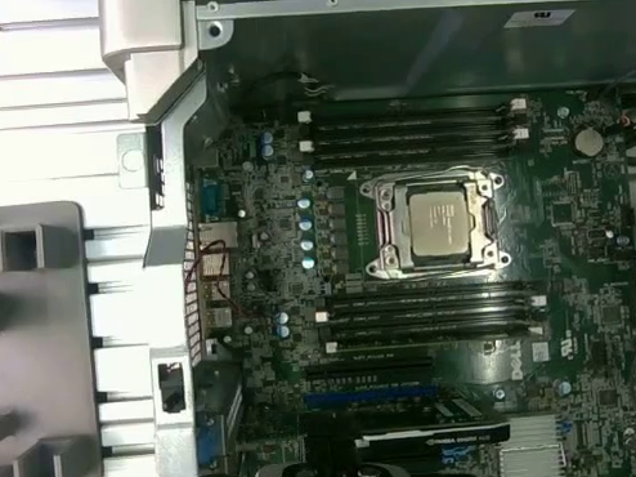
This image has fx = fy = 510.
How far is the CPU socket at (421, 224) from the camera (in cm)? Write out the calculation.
Actual size ≈ 8.3 cm
Edge pixels: (378, 228), (496, 218)
Apparent size = √((496 − 378)² + (228 − 218)²) = 118 px
Distance = focal length × actual size / apparent size = 510 × 8.3 / 118 = 35.9 cm
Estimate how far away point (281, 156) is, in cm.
35.8
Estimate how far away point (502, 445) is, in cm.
34.8
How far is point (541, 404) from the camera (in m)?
0.356
